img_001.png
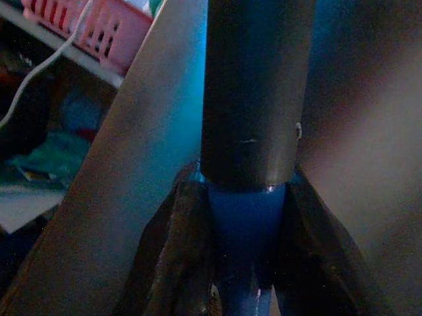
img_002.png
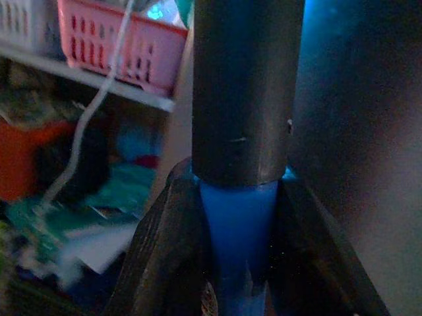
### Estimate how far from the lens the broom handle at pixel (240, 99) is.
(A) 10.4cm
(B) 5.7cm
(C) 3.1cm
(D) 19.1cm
(B) 5.7cm

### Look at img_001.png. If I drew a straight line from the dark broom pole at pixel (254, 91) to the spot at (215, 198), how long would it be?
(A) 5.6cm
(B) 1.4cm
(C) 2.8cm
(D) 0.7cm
(C) 2.8cm

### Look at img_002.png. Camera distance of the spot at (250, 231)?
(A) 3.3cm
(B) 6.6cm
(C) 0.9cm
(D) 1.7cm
(B) 6.6cm

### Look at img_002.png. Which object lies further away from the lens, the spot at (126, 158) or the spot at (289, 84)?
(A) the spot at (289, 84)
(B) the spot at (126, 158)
(B) the spot at (126, 158)

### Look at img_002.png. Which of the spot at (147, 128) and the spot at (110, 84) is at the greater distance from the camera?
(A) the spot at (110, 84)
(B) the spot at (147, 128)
(B) the spot at (147, 128)

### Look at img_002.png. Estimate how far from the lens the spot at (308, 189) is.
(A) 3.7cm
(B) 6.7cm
(B) 6.7cm

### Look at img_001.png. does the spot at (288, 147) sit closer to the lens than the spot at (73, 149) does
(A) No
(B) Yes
(B) Yes

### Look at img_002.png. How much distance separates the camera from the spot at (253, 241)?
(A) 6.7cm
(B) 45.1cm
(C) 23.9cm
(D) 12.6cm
(A) 6.7cm

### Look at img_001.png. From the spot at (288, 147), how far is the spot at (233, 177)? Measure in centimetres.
1.5cm.

